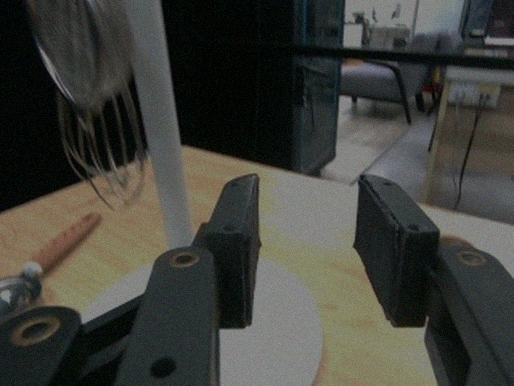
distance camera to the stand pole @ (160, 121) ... 20 centimeters
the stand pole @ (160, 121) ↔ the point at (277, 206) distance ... 31 centimeters
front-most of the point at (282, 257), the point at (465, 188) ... the point at (282, 257)
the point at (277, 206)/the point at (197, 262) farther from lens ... the point at (277, 206)
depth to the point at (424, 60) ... 96 centimeters
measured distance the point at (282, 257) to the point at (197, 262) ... 33 centimeters
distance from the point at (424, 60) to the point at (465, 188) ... 125 centimeters
